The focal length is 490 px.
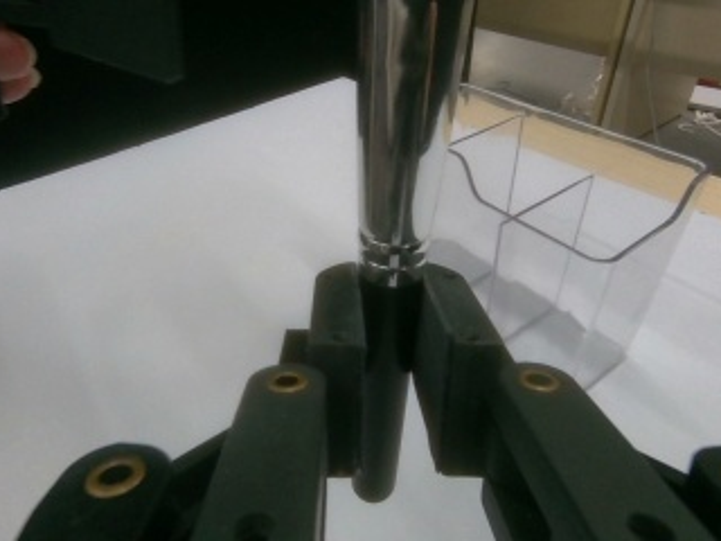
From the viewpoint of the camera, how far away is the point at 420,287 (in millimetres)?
84

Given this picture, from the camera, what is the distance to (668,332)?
0.257 meters

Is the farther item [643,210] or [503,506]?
[643,210]

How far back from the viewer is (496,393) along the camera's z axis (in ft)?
0.227

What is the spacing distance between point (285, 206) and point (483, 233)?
200 mm

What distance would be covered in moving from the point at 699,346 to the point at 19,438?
333mm

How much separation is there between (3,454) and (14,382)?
4.4 cm

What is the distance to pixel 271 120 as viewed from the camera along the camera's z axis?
0.493 metres

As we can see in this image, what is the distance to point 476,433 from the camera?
0.076 m

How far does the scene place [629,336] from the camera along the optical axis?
0.228m

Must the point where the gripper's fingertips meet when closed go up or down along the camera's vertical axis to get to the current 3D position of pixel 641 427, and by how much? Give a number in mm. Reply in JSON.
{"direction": "down", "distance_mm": 61}

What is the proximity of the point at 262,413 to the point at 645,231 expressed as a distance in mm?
204

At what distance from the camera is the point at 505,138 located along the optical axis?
0.238 metres

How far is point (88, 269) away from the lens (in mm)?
320

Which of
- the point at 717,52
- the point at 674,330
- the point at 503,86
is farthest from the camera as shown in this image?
the point at 503,86

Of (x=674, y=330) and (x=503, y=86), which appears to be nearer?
(x=674, y=330)

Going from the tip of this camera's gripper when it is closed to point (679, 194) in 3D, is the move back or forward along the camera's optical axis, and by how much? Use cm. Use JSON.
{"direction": "forward", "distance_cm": 8.1}

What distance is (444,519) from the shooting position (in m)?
0.188

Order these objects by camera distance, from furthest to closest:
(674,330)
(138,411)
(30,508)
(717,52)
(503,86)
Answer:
(503,86) → (717,52) → (674,330) → (138,411) → (30,508)

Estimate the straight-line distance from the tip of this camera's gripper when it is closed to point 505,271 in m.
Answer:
0.106

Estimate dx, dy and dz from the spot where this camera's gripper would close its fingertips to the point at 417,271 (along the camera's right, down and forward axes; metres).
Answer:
(0.005, -0.006, -0.032)

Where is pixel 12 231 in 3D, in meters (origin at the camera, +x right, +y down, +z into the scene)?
(-0.264, -0.030, 0.358)

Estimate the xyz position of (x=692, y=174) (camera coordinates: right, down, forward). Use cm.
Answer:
(12.4, -3.6, 18.7)

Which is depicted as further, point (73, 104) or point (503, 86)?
point (503, 86)

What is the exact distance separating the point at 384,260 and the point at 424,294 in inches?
0.52

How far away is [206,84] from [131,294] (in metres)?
0.296

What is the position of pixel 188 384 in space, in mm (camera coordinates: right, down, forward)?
(-87, 58, 244)
